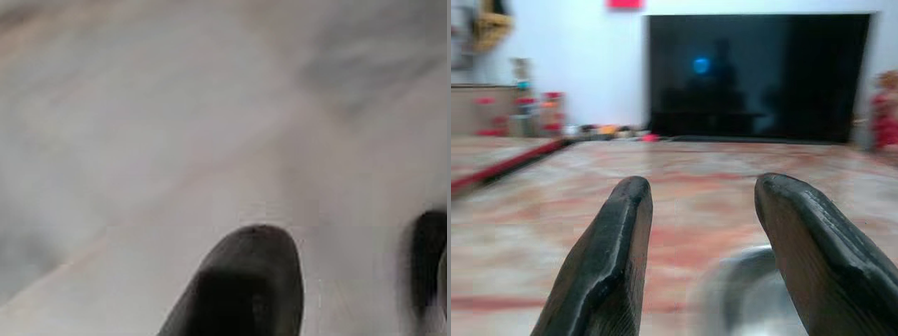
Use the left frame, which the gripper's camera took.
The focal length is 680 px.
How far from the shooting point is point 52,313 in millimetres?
710

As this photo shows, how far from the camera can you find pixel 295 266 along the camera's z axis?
0.10 metres

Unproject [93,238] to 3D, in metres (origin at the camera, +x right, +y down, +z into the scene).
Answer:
(-0.127, 0.071, 0.700)

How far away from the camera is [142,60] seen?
72.8cm

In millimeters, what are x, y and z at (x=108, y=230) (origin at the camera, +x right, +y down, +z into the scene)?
(-112, 63, 696)

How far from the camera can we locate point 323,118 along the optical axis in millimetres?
649

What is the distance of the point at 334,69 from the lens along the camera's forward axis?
660mm

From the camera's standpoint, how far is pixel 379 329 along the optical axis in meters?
0.62

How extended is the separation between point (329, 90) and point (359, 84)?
0.03 meters

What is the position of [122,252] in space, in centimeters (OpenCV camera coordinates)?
(-9.8, 8.4, 68.9)

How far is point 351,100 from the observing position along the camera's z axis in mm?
646

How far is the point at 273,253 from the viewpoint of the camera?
8.3 centimetres

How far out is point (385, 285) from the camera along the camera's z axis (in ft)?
2.03
